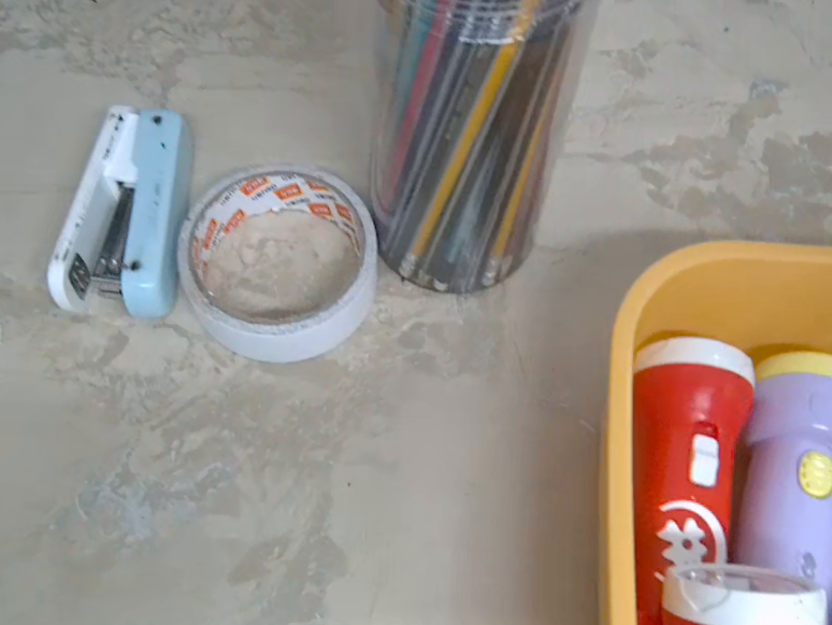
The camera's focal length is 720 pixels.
Which side of the stapler is the inner side, facing the tape roll, in the image, right or left?

right

To bring the tape roll toward the stapler, should the gripper drag it leftward in the image?

yes

